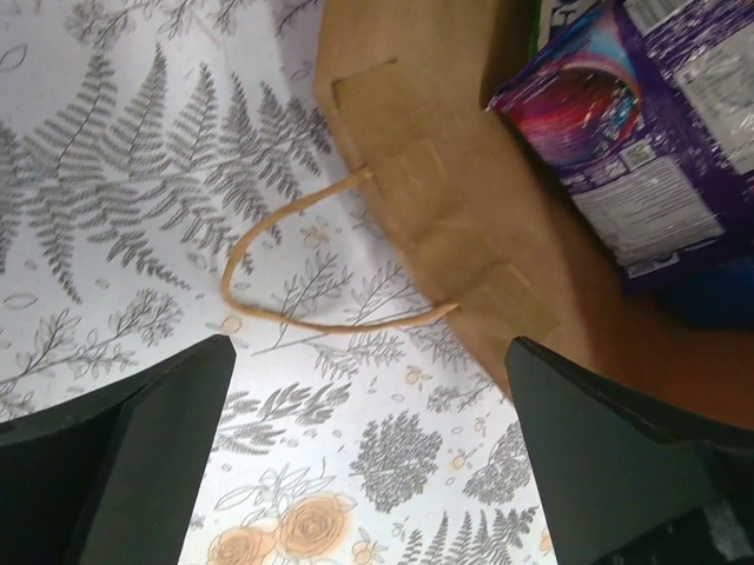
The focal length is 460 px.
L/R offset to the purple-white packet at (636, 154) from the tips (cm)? 13.1 cm to the right
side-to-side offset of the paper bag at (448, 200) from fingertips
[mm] 38 mm to the right
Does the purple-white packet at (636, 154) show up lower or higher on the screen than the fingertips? higher
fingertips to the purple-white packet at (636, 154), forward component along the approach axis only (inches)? 4.4 in
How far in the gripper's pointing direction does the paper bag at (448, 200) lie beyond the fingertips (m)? 0.099 m
